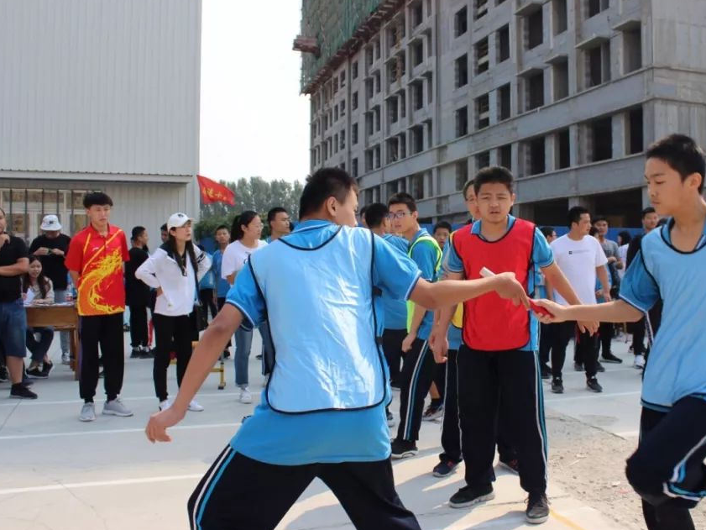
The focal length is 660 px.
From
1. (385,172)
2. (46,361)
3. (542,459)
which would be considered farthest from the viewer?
(385,172)

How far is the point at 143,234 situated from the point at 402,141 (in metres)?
41.0

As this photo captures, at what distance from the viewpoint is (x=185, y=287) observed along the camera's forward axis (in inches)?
270

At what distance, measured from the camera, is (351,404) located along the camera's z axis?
236 centimetres

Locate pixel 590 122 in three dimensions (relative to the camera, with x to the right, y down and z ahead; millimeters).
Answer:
(11193, -6722, 30326)

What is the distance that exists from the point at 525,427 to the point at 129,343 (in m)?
10.7

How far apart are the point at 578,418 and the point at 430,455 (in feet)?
6.40

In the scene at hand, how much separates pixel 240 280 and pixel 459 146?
130 ft

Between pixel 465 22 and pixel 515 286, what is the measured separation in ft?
136

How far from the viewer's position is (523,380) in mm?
3985

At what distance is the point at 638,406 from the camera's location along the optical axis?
684cm

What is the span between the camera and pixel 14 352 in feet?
24.9

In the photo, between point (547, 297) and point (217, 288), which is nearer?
point (547, 297)

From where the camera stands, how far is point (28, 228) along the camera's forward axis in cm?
1881

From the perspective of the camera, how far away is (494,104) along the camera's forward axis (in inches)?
1457

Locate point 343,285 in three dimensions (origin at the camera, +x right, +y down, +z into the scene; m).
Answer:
(-0.03, 0.08, 2.50)

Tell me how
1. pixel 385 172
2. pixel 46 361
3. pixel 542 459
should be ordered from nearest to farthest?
pixel 542 459
pixel 46 361
pixel 385 172

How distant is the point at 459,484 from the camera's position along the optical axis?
15.0 feet

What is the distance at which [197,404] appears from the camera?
725cm

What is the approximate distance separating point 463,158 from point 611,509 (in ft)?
123

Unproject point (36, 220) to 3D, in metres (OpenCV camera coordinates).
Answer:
(-8.77, -1.24, 18.78)

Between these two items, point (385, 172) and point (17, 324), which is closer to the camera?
point (17, 324)

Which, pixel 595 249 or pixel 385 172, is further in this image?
pixel 385 172
